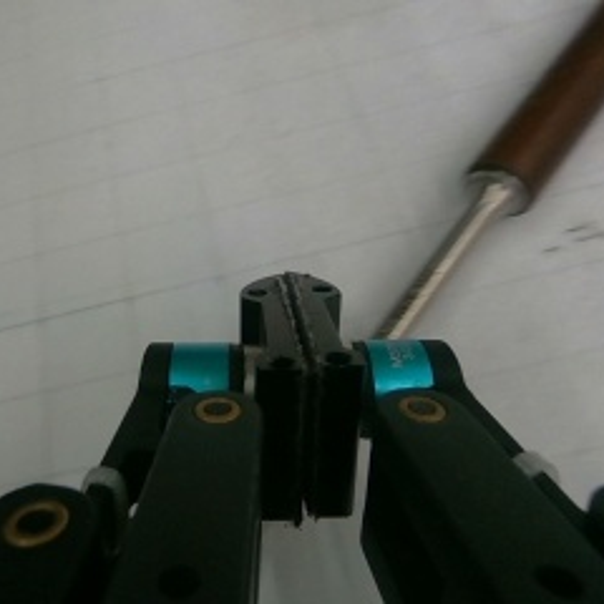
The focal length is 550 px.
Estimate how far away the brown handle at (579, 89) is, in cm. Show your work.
Physical span: about 1.5 cm
Endpoints: (551, 69), (600, 105)
Span in the image = sqrt((600 - 551)^2 + (105 - 69)^2) = 61 px
Depth = focal length * physical span / span in the image = 550 * 1.5 / 61 = 13.5 cm
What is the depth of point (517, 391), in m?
0.116
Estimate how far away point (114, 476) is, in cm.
6.7
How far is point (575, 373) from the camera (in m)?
0.116
